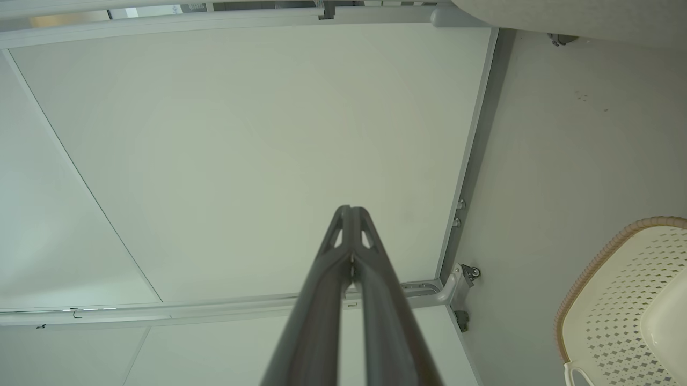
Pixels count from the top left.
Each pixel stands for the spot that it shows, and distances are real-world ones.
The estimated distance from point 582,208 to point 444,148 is 0.377 m.
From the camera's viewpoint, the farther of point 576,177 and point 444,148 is point 444,148.
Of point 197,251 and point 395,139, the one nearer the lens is point 395,139.
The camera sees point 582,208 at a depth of 0.522 m.
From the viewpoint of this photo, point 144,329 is 1.028 m away.
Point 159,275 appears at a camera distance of 1.020 m.
